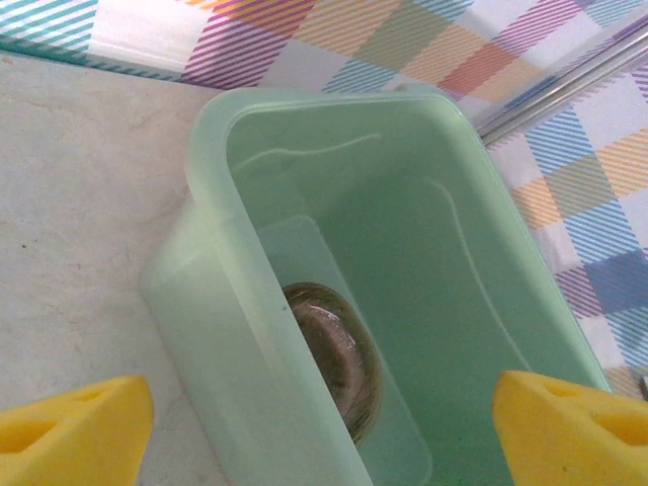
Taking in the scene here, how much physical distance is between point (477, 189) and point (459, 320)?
4.76 inches

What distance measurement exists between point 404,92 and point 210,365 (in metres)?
0.218

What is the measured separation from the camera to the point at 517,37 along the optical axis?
20.69 inches

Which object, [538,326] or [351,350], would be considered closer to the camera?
[538,326]

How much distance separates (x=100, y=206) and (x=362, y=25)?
1.047 ft

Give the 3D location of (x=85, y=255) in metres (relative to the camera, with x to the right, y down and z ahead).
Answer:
(-0.173, 0.008, 0.294)

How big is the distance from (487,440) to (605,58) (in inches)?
24.36

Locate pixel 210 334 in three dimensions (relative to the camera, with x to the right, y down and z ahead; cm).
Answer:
(-6.1, 5.1, 22.3)

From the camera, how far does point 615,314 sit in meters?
0.657

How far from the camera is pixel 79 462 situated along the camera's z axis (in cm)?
6.7

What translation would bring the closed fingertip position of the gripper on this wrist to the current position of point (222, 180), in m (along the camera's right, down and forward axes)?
(-0.038, -0.060, 0.063)

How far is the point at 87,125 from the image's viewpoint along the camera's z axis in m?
0.330

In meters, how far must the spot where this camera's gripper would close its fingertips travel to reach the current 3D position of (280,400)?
0.065

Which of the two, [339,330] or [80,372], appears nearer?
[80,372]

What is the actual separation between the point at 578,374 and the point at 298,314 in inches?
9.03

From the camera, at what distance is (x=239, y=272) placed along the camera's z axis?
150 millimetres

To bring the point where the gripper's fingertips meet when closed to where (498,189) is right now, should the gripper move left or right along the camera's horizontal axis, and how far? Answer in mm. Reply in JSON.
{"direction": "right", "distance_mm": 142}

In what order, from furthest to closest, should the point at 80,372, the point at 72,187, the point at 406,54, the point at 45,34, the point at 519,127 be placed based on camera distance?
the point at 519,127 > the point at 406,54 > the point at 45,34 > the point at 72,187 > the point at 80,372

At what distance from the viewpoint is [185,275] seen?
0.226 metres

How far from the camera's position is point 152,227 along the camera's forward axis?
33.3 centimetres

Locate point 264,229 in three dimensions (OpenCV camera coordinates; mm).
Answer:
(-53, -15, 398)

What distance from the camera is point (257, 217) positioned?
35.5 cm

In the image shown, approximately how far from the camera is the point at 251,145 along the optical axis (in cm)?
21.2

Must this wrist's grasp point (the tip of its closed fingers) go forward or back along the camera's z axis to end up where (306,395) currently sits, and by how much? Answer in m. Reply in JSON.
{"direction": "forward", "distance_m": 0.053}

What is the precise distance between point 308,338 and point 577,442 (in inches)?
11.99

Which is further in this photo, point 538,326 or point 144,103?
point 144,103

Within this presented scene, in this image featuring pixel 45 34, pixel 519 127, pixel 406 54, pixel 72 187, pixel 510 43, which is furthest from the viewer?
pixel 519 127
